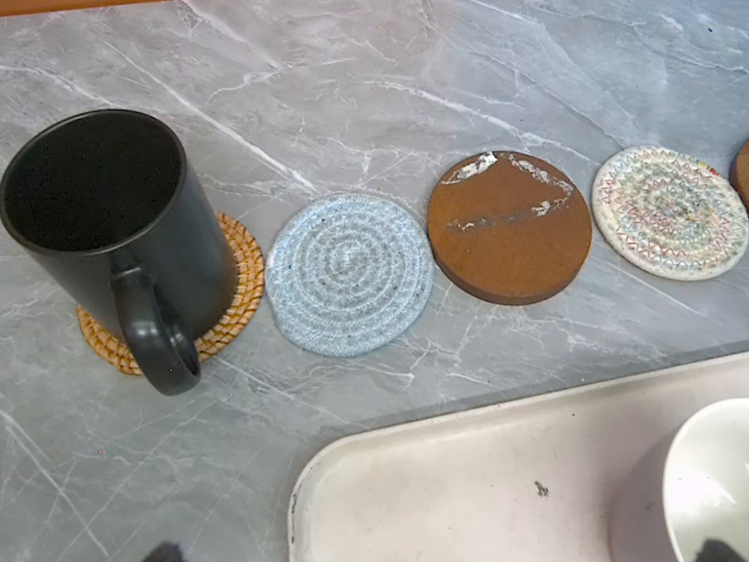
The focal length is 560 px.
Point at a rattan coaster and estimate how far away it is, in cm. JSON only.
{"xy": [106, 344], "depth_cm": 31.7}
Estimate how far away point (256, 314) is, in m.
0.337
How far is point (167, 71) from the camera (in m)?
0.437
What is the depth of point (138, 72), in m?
0.435
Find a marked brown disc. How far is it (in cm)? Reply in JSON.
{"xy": [508, 210], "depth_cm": 37.0}
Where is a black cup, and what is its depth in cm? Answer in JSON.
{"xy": [106, 210], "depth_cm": 31.2}
